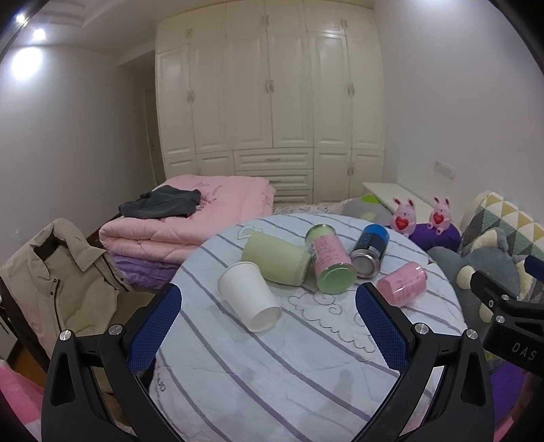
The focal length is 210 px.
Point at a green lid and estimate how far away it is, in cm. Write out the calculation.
Pixel: (336, 278)
Opposite edges: (318, 288), (355, 269)
Size in pixels = √((355 - 318)² + (288 - 269)²) = 42 px
Actual size ≈ 6.5 cm
Depth = focal length · actual size / size in pixels = 210 · 6.5 / 42 = 32.5 cm
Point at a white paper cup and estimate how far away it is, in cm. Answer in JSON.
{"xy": [250, 301], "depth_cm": 25.6}
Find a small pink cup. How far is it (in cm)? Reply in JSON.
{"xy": [403, 284], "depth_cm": 25.2}
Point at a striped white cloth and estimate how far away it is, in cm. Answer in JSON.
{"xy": [272, 367], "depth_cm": 21.2}
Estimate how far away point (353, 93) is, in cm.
165.9
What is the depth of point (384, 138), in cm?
182.7
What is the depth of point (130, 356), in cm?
5.4
